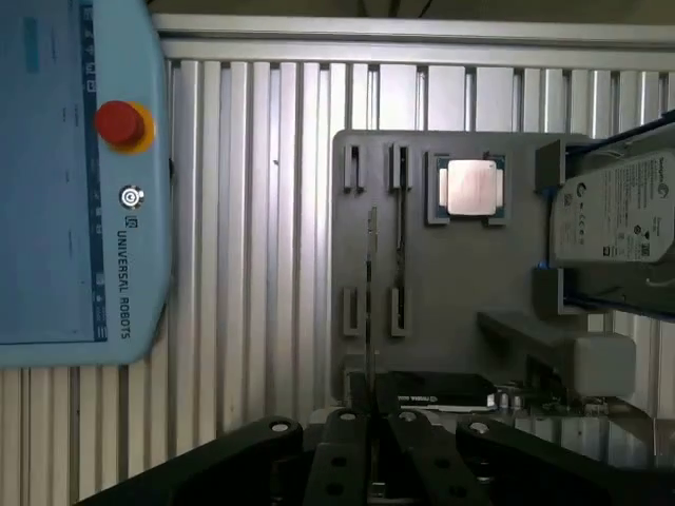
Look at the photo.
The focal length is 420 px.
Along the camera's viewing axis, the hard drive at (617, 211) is 10 in out.
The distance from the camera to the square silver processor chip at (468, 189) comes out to 12 in.
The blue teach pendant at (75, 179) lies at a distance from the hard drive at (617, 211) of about 14 in.
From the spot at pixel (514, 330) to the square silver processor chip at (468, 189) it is 4 in.
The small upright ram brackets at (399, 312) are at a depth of 12 in.
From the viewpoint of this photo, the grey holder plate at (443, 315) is 13 in away.
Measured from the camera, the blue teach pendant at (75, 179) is 12 in away.
